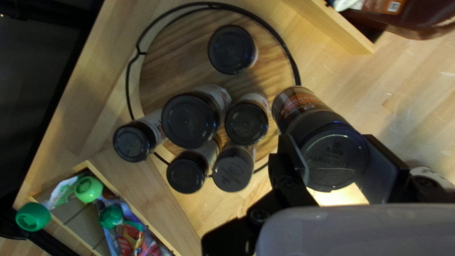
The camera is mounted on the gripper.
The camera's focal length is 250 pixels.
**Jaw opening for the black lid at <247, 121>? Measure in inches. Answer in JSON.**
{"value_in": 1.7}

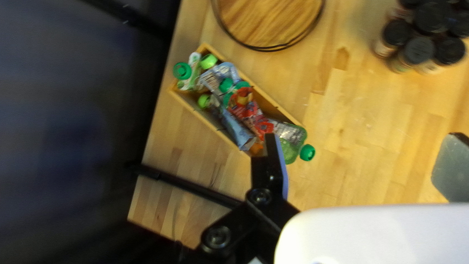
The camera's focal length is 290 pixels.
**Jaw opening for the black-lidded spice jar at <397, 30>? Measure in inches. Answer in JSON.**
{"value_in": 1.6}

